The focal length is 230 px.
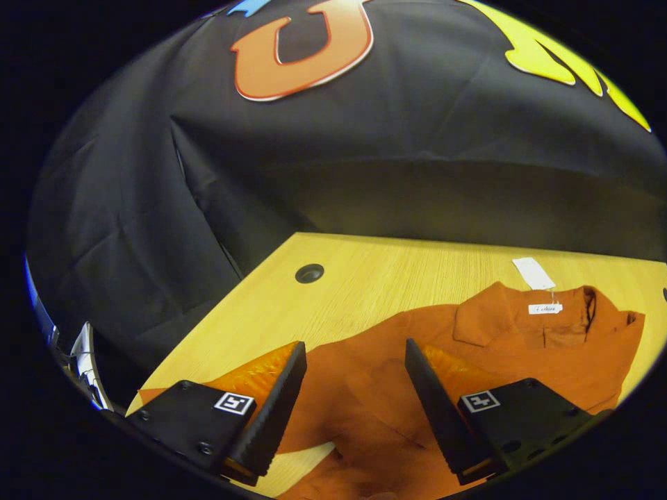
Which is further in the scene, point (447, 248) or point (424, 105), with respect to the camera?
point (447, 248)

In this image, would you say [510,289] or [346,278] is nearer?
[510,289]

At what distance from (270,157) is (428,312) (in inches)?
16.47

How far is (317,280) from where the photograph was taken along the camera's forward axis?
384 mm

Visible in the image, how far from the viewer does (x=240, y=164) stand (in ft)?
1.473

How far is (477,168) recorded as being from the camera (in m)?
0.250

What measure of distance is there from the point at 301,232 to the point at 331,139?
27.0 centimetres

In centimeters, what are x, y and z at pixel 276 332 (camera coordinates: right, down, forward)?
(-8.8, 13.9, 30.7)

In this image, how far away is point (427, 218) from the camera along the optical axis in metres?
0.363

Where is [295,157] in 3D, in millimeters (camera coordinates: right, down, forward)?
(-74, -195, 381)

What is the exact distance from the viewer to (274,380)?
9.6 centimetres

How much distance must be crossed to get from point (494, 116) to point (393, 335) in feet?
1.167

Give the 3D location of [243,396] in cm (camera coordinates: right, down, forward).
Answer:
(-4.2, 7.3, 7.2)

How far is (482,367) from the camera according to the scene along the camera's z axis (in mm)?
167

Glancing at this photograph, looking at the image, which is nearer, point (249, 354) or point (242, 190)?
point (249, 354)

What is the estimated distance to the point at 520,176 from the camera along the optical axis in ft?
0.719

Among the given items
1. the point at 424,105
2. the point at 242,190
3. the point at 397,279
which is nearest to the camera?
the point at 424,105

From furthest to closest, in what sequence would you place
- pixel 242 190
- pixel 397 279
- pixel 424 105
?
pixel 242 190 → pixel 397 279 → pixel 424 105

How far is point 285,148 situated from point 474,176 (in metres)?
0.330

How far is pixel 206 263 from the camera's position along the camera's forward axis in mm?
554

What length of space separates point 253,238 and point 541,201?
659 mm

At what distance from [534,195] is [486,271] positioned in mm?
164

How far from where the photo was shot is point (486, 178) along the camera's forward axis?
253 mm
